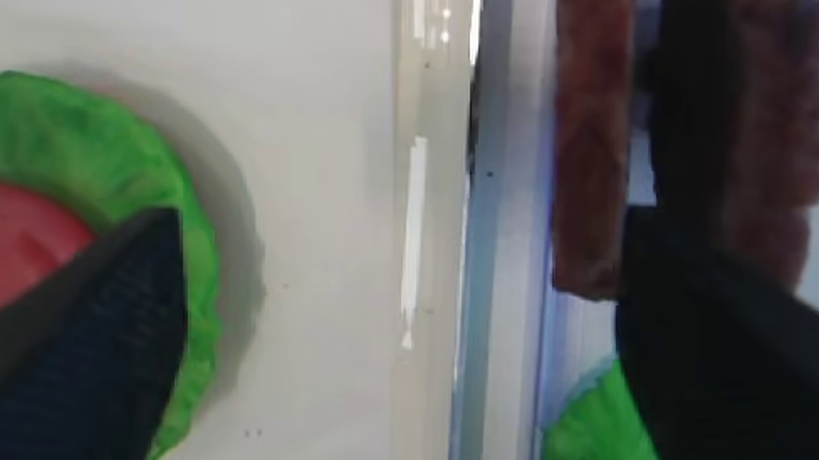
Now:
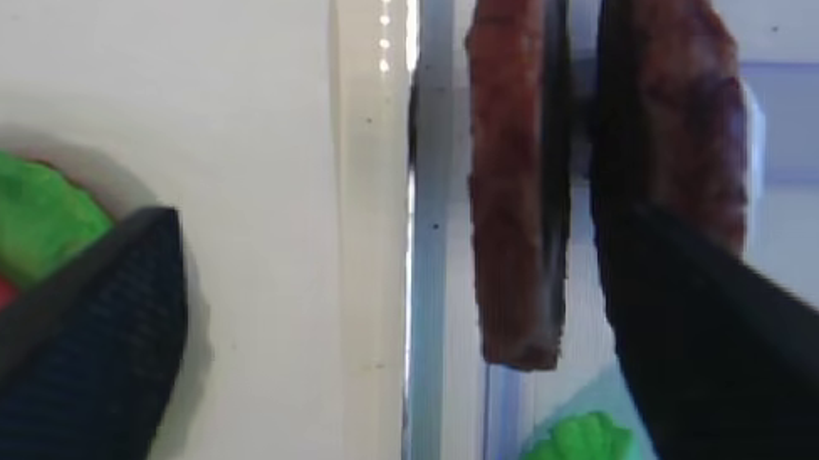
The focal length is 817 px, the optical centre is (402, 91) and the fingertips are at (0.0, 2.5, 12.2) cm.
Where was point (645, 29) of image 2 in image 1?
out of view
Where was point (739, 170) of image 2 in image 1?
out of view
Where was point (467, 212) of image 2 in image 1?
[539, 144]
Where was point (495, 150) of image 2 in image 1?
[585, 67]
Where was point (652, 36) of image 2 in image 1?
out of view
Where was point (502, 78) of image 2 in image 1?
out of view
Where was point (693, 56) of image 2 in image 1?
out of view
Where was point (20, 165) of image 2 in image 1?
[88, 98]
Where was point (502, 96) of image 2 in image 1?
[594, 14]
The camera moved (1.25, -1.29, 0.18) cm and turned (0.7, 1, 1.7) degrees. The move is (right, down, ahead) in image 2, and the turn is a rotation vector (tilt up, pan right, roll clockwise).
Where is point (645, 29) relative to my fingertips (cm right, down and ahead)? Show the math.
In image 1: out of view, so can't triangulate
Depth by eye ≈ 14.2 cm
Right of the camera = (x - centre x) × depth / focal length = (645 - 402) × 14.2 / 817 = 4.2 cm
Down from the camera = (y - centre y) × depth / focal length = (29 - 91) × 14.2 / 817 = -1.1 cm
From the fingertips = (right, down, depth) - fingertips = (4.2, -1.1, 14.2) - (0.0, 2.5, 12.2) = (4.2, -3.6, 2.0) cm
Between the fingers? no
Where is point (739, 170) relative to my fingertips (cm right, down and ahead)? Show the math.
In image 1: out of view, so can't triangulate
Depth by eye ≈ 12.9 cm
Right of the camera = (x - centre x) × depth / focal length = (739 - 402) × 12.9 / 817 = 5.3 cm
Down from the camera = (y - centre y) × depth / focal length = (170 - 91) × 12.9 / 817 = 1.2 cm
From the fingertips = (right, down, depth) - fingertips = (5.3, 1.2, 12.9) - (0.0, 2.5, 12.2) = (5.3, -1.3, 0.7) cm
Between the fingers? no
